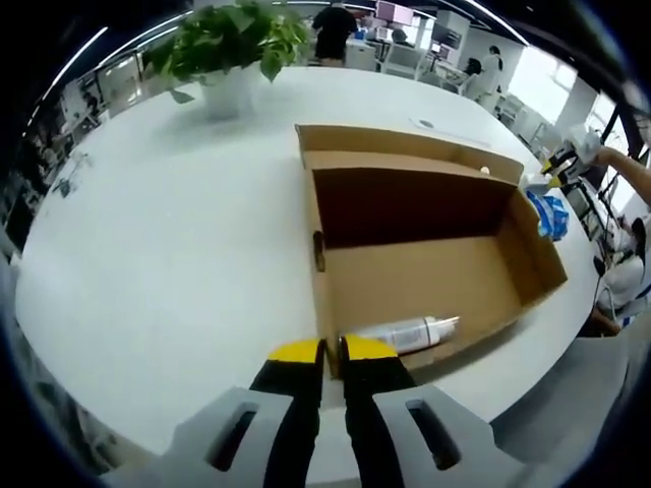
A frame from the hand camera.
(1) What's the depth to the white tube at (x=408, y=333) in millimetres?
Solution: 161 millimetres
(2) Find the depth of the lid at (x=408, y=142). Measure in millimetres.
Solution: 318 millimetres
(3) Between the open shoe box at (x=427, y=266) and the surface at (x=330, y=200), which is further from where the shot was taken?
Solution: the open shoe box at (x=427, y=266)
